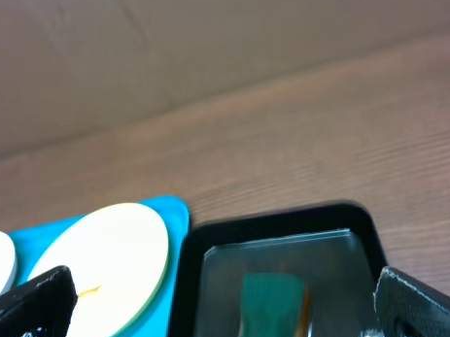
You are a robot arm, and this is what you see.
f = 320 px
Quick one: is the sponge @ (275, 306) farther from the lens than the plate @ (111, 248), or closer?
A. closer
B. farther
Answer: A. closer
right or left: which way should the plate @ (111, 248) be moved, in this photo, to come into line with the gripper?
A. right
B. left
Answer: A. right
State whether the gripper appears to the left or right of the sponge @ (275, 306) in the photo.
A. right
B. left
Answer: B. left
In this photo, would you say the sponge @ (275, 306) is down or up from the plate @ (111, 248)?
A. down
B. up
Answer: A. down
